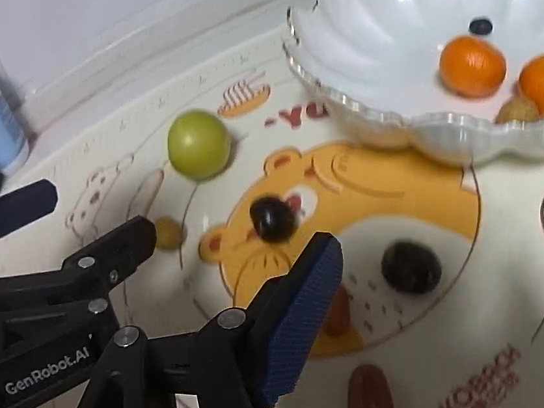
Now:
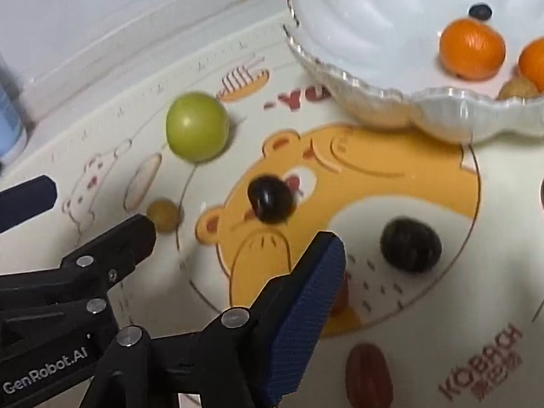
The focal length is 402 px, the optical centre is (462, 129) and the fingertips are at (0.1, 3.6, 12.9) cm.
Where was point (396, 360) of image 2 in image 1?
[398, 380]
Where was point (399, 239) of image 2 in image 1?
[400, 262]
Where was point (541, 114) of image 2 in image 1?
[541, 138]
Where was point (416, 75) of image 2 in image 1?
[416, 91]
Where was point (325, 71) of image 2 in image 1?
[324, 94]
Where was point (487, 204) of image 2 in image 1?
[487, 225]
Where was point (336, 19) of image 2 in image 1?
[336, 34]
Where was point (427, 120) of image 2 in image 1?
[426, 143]
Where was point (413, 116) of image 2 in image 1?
[412, 138]
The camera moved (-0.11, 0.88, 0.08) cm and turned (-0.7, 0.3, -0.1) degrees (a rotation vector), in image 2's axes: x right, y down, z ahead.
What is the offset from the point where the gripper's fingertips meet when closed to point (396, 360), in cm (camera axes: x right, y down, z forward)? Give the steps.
Same point in image 1: (398, 380)
Lens distortion: too large to triangulate
Depth by eye ≈ 15.4 cm
Right of the camera ≈ -2.9 cm
Down from the camera ≈ 10.2 cm
From the fingertips = (right, down, depth) - fingertips = (-2.9, 10.2, 15.4) - (0.1, 3.6, 12.9) = (-3.0, 6.6, 2.5) cm
Between the fingers? no
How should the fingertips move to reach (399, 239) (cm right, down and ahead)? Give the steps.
Same point in image 1: (400, 262)
Lens distortion: too large to triangulate
Depth by eye ≈ 17.9 cm
Right of the camera ≈ -2.9 cm
Down from the camera ≈ 5.1 cm
From the fingertips = (right, down, depth) - fingertips = (-2.9, 5.1, 17.9) - (0.1, 3.6, 12.9) = (-3.0, 1.5, 5.0) cm
Between the fingers? no
